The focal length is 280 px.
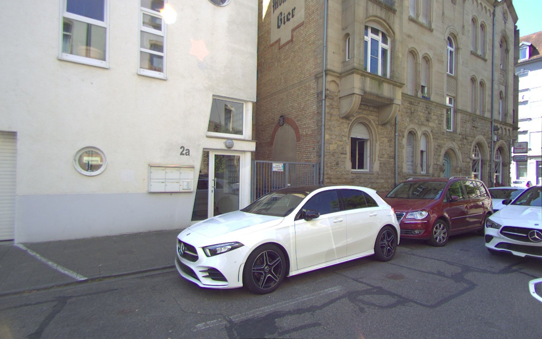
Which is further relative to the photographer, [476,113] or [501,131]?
[501,131]

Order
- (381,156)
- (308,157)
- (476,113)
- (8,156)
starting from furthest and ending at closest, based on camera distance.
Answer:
(476,113) > (381,156) > (308,157) > (8,156)

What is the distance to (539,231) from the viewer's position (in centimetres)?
451

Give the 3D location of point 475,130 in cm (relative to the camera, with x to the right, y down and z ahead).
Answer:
(1301, -252, 1787)

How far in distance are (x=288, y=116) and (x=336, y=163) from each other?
3.16m

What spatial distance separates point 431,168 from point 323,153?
7.91 m

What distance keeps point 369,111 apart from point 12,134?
11.8m

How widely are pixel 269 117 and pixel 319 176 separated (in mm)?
4713

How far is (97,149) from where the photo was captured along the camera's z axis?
6769 millimetres

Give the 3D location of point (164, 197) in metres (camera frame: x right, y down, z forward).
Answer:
(-2.93, 0.68, 7.50)

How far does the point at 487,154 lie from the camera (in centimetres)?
1897

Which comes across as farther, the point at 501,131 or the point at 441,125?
the point at 501,131

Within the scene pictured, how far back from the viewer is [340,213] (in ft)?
15.3

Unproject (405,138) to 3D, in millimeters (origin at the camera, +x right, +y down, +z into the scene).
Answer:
(6680, -1618, 14043)

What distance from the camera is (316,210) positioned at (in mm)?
5161

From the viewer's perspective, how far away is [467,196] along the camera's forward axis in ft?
24.6

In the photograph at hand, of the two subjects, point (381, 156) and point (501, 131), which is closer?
point (381, 156)

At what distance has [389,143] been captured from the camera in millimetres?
12919

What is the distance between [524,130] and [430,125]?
30.2m

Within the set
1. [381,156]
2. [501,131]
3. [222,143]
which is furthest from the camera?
[501,131]

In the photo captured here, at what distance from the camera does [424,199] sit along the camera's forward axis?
6598 millimetres

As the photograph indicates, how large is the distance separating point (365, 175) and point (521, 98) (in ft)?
120

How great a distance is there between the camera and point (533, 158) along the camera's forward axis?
111ft
